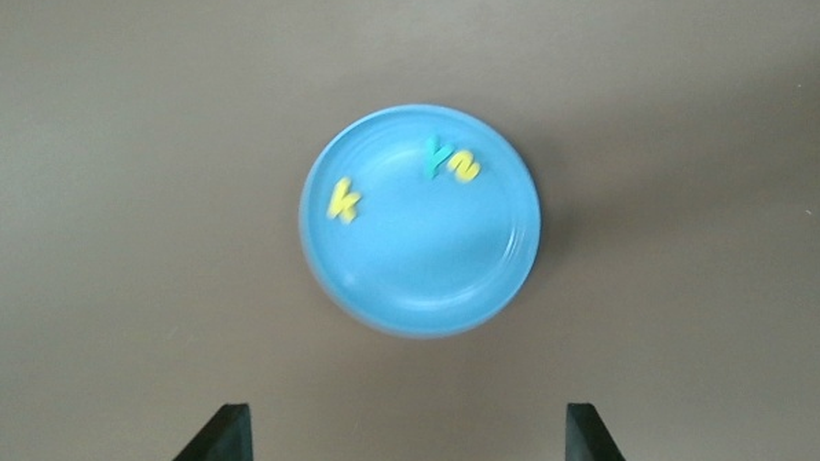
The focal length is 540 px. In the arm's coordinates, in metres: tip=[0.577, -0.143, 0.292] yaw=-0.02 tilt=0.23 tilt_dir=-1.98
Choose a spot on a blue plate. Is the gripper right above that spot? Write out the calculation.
Blue plate: pixel (420, 213)
Spot straight below the gripper: (462, 182)
Error right in the image: about -0.036 m
Error up in the image: about -0.027 m
Image right, in the arm's axes = (cos(yaw), sin(yaw)) = (cos(-0.02), sin(-0.02)) = (1.000, -0.020)
Image up, in the arm's axes = (-sin(yaw), cos(yaw)) = (0.020, 1.000)
Move = error right * image right + error up * image up = -0.036 * (1.000, -0.020) + (-0.027) * (0.020, 1.000) = (-0.037, -0.026) m
Goal = tip + move = (0.577, -0.143) + (-0.037, -0.026) = (0.540, -0.169) m
Distance to move = sqrt((-0.037)^2 + (-0.026)^2) = 0.045 m
Lined up (within 0.02 m)? 0.045 >= 0.02, so no
